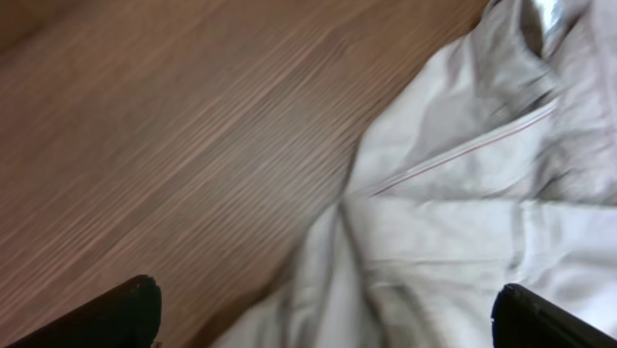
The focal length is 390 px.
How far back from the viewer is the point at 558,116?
0.30 meters

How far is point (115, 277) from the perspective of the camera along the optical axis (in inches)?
11.15

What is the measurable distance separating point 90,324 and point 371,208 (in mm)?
224

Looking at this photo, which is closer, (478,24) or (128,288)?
(128,288)

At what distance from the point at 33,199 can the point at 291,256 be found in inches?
7.57

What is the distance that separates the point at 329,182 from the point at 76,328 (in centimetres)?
24.1

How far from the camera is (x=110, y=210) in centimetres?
29.1

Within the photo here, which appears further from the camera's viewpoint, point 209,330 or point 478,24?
point 478,24

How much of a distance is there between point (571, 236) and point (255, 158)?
24.8 centimetres

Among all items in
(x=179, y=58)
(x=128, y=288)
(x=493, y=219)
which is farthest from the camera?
(x=179, y=58)

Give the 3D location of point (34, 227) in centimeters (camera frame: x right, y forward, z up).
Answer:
(-19.6, 28.7, -3.8)

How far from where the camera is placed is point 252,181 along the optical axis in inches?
11.76

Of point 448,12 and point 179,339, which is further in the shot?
point 448,12

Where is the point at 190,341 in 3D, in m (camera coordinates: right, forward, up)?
(-0.082, 0.278, -0.118)

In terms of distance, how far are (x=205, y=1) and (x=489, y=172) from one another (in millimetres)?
269

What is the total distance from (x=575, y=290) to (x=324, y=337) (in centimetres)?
19.0

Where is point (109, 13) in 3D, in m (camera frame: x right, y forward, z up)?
(-0.162, 0.316, 0.131)

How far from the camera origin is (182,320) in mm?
280

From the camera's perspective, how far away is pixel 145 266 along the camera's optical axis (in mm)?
285

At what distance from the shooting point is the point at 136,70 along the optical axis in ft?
1.02

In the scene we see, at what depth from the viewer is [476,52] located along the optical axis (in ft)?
1.03

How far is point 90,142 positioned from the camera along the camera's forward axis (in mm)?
298

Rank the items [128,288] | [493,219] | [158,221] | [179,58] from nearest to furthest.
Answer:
[128,288] → [493,219] → [158,221] → [179,58]
